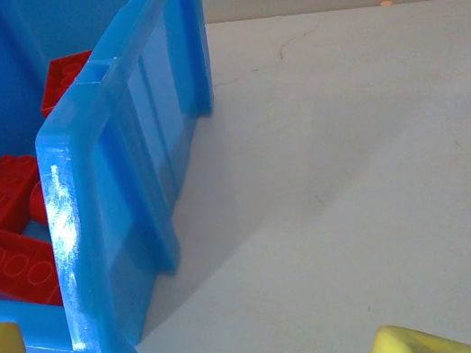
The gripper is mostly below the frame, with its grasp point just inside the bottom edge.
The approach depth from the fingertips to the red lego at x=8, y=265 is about 7.9 centimetres.
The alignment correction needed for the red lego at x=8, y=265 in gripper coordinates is 9.7 centimetres to the left and 3.1 centimetres down.
